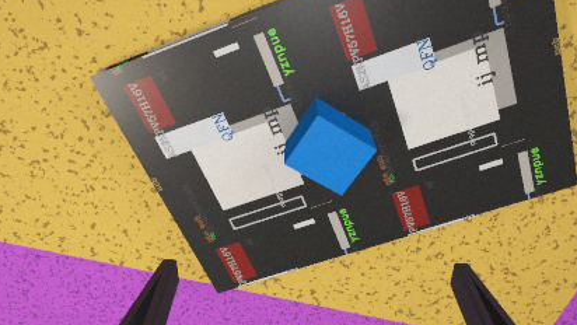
What does the arm have to do, in the gripper's frame, to bring its fingertips to the book (cm)? -> 4.3 centimeters right / 3.0 centimeters up / 13.0 centimeters forward.
What distance along the pointing axis separates the jaws from the block (cm)? -> Around 10.3 centimeters.
Is the block on the gripper's right or left side? -> Right.
Operator check: point (549, 91) left or right of TCP? -> Right.
